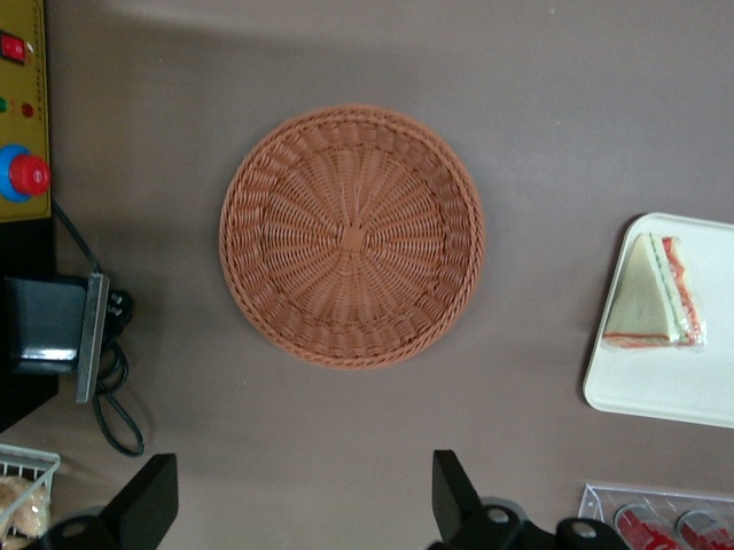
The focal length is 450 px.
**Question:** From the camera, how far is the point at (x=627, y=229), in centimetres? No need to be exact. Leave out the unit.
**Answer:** 55

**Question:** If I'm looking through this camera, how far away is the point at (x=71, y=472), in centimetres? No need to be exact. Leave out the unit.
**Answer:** 61

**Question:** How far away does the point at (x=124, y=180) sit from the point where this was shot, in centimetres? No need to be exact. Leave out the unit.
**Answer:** 53

